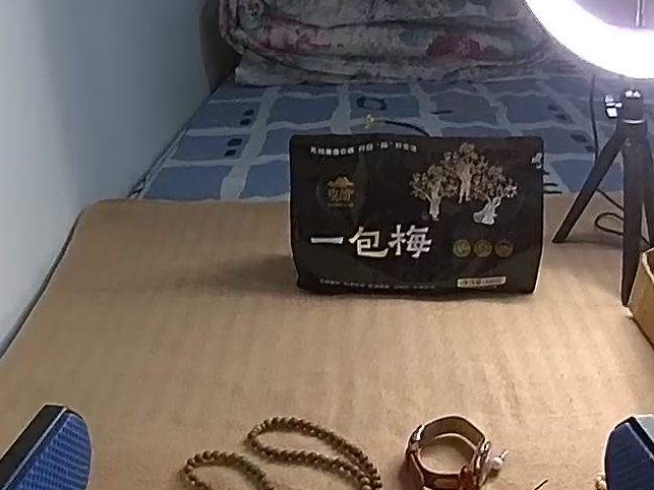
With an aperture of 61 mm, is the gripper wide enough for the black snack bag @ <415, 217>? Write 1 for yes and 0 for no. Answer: 0
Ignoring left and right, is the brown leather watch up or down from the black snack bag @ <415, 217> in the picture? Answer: Down.
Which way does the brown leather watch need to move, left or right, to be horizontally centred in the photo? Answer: Left.
